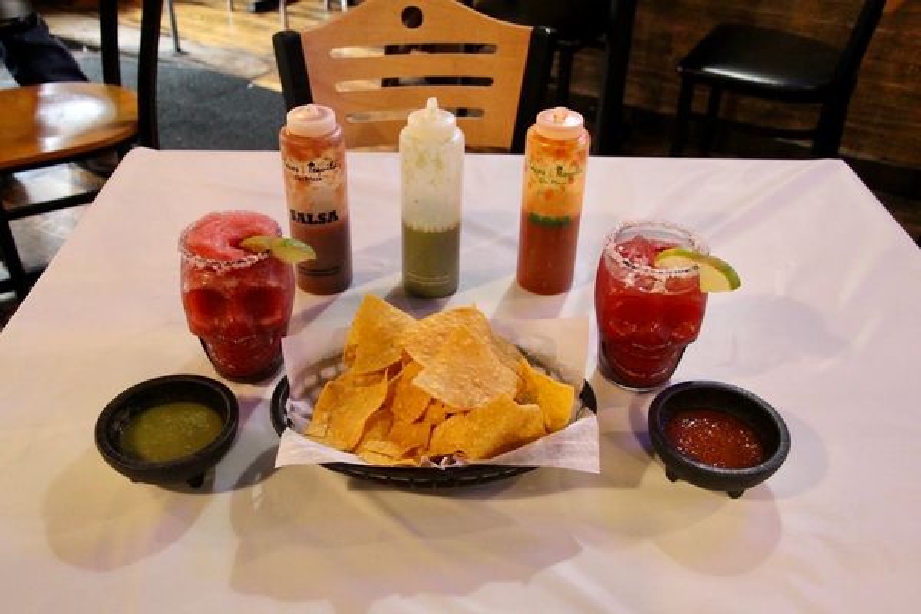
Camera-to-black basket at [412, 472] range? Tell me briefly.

Approximately 883 millimetres.

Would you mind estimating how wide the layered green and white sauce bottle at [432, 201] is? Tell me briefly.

roughly 52 millimetres

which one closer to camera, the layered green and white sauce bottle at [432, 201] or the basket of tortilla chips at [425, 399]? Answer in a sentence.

The basket of tortilla chips is closer.

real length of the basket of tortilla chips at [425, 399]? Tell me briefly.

Maybe 234 millimetres.

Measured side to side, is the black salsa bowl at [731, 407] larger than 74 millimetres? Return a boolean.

True

